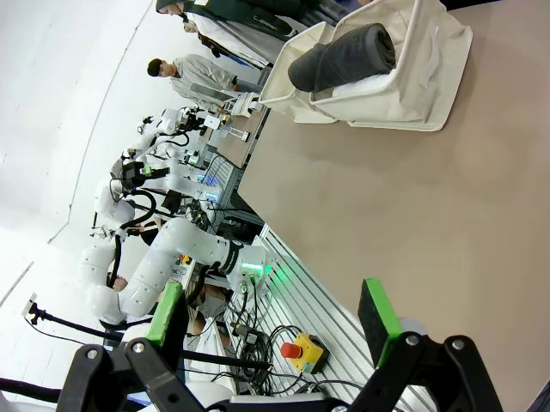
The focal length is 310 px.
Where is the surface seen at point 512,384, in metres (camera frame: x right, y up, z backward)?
(0.246, -0.179, -0.222)

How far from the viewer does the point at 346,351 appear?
653 mm

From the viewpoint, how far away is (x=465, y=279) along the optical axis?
32.9cm

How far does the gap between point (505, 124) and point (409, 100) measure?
141 millimetres

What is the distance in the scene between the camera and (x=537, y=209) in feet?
0.87

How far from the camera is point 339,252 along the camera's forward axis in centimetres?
57.0

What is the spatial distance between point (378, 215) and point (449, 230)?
14.7 centimetres

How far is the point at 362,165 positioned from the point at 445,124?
0.20 meters

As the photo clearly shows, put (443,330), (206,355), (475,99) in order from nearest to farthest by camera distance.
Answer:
(443,330) → (475,99) → (206,355)

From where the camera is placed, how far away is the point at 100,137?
3751 millimetres

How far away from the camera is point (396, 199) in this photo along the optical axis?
48.3 centimetres

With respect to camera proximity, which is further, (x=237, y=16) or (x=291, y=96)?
(x=237, y=16)

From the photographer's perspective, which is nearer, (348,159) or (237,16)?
(348,159)

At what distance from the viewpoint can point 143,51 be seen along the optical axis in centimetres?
359.8

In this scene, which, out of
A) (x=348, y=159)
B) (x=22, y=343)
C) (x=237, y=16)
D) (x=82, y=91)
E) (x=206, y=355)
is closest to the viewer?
(x=348, y=159)

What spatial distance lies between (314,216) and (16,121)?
4669 mm

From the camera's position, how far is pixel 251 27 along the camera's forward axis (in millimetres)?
1662

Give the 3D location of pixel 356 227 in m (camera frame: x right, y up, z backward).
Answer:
(0.144, -0.026, -0.551)

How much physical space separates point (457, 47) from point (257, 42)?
159.6cm

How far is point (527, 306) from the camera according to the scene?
9.60 inches

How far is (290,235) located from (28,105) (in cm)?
452.2

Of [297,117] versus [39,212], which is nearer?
[297,117]

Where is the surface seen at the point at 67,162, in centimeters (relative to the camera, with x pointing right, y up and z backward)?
(-289.7, 69.6, -366.2)
